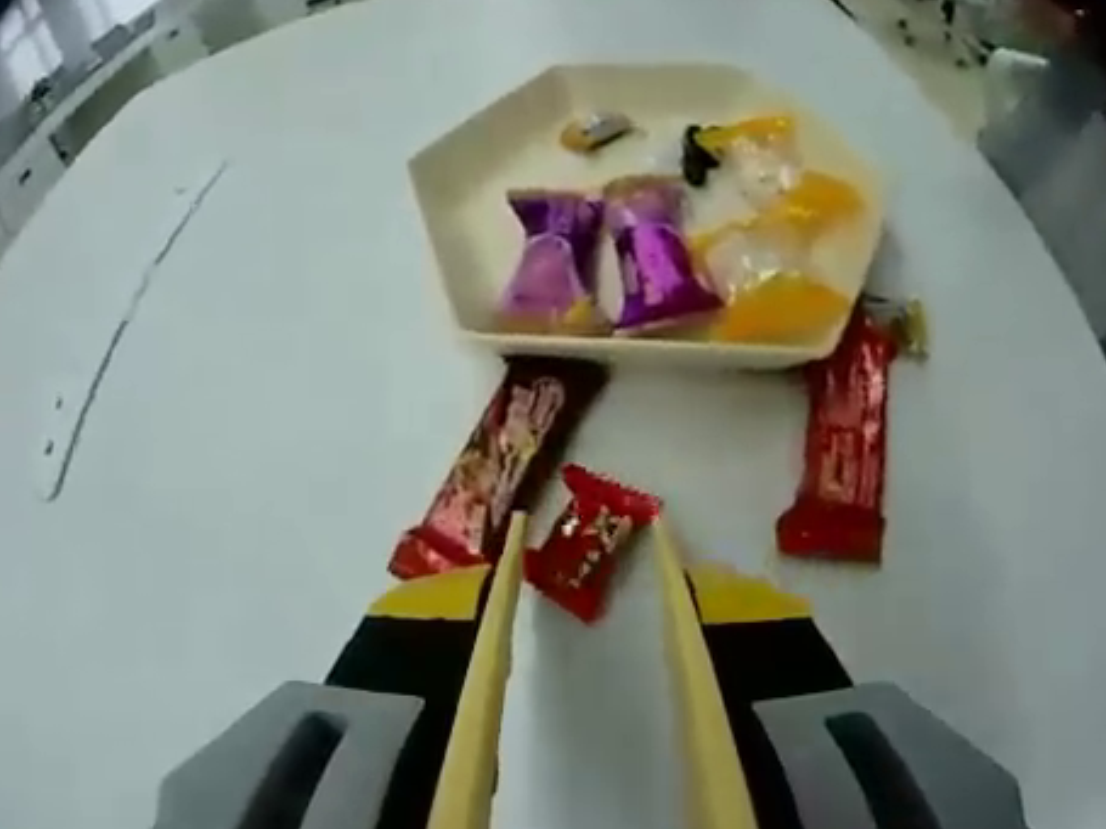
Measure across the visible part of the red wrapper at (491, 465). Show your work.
Real size ≈ 2.8 cm
Opposite edges: (461, 447), (536, 493)
Size in pixels = √((536 − 461)² + (493 − 447)²) = 88 px
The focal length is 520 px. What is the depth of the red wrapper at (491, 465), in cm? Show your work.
Depth = focal length × real size / size in pixels = 520 × 2.8 / 88 = 16.5 cm
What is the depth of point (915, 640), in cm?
11.9
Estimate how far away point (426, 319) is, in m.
0.210
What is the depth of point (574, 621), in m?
0.139
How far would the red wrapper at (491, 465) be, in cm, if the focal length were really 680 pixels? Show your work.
Depth = focal length × real size / size in pixels = 680 × 2.8 / 88 = 21.6 cm
